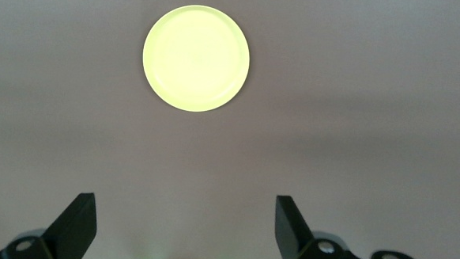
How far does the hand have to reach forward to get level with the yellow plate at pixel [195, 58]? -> About 0.393 m.
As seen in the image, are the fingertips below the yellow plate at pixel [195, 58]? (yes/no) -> Yes.
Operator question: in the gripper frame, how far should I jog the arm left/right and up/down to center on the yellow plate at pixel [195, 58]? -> Left 0.009 m, up 0.074 m.
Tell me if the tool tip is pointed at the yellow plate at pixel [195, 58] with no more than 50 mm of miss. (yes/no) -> No.
